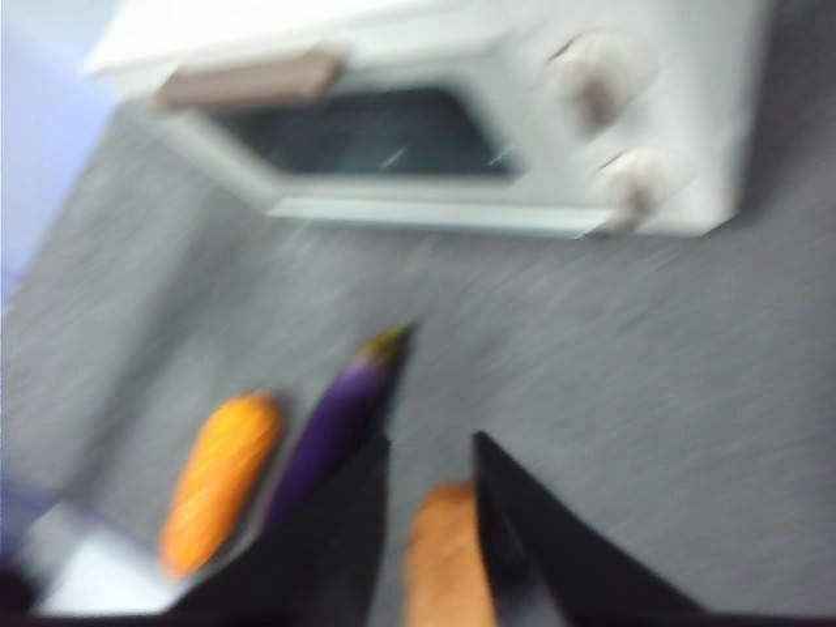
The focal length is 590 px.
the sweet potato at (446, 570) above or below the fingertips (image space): below
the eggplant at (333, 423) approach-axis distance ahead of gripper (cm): 22.2
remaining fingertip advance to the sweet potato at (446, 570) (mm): 116
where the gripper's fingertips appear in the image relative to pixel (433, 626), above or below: above
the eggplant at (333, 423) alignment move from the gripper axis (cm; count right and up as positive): (-6.1, -13.2)
